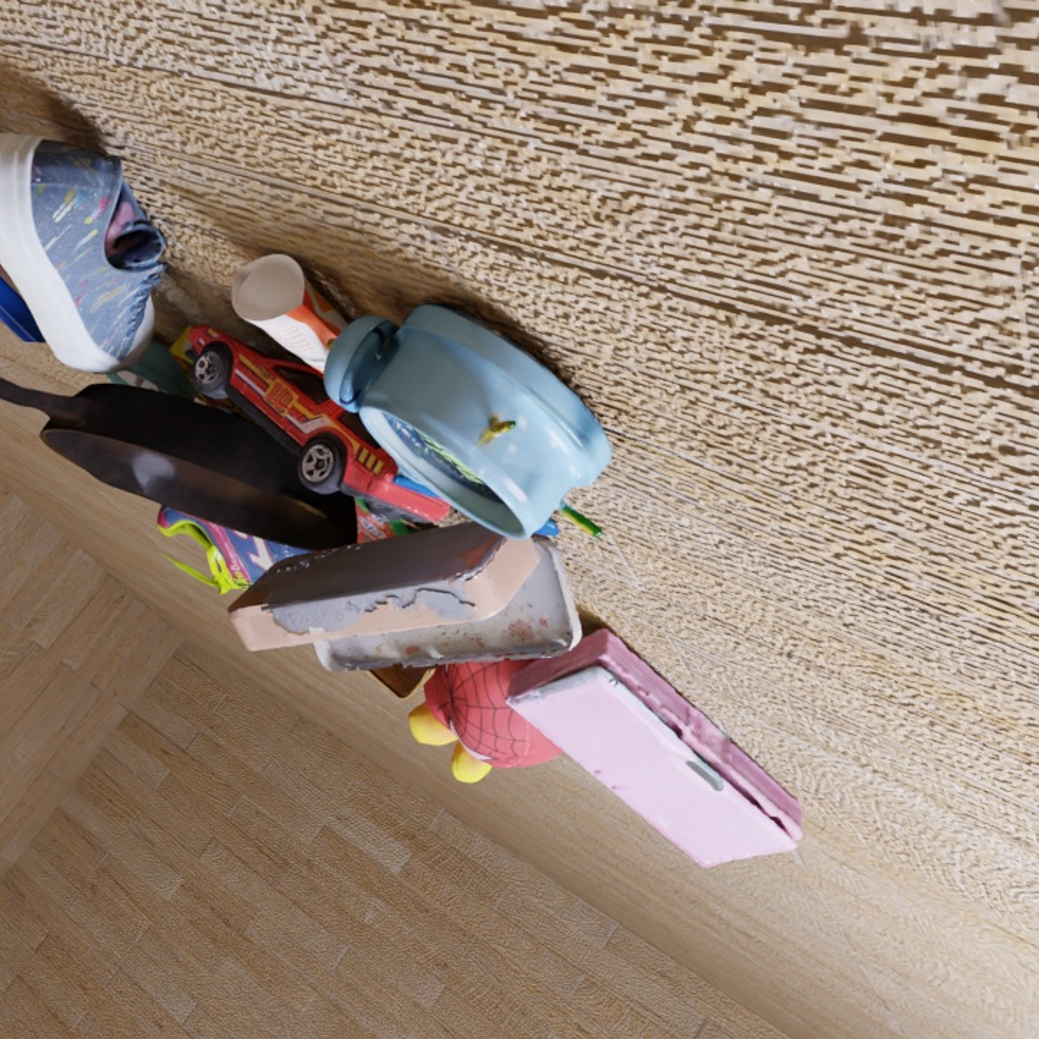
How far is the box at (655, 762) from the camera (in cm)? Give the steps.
Endpoints: (546, 659), (773, 854)
True span ≈ 21.2 cm
Apparent span = sqrt((773 - 546)^2 + (854 - 659)^2) = 299 px
Focal length ≈ 1320 px
Depth = focal length * true span / apparent span = 1320 * 21.2 / 299 = 93.6 cm
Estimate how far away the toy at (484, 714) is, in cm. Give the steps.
Endpoints: (409, 715), (561, 753)
True span ≈ 12.5 cm
Apparent span = sqrt((561 - 409)^2 + (753 - 715)^2) = 157 px
Depth = focal length * true span / apparent span = 1320 * 12.5 / 157 = 105.1 cm
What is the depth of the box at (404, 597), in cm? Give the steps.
Endpoints: (228, 613), (570, 586)
True span ≈ 21.8 cm
Apparent span = sqrt((570 - 228)^2 + (613 - 586)^2) = 343 px
Depth = focal length * true span / apparent span = 1320 * 21.8 / 343 = 83.9 cm
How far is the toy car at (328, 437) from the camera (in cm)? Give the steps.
Endpoints: (194, 326), (413, 522)
True span ≈ 17.3 cm
Apparent span = sqrt((413 - 194)^2 + (522 - 326)^2) = 294 px
Depth = focal length * true span / apparent span = 1320 * 17.3 / 294 = 77.7 cm
